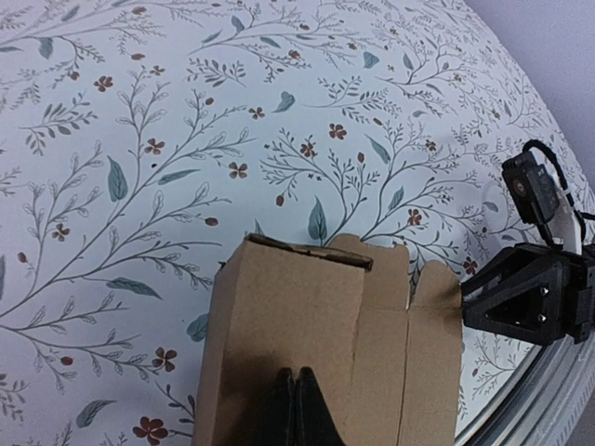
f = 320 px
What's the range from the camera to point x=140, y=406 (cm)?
14.7 centimetres
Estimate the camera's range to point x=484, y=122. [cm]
34.6 centimetres
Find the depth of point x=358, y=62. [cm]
30.1 centimetres
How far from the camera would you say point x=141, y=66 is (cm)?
22.2 centimetres
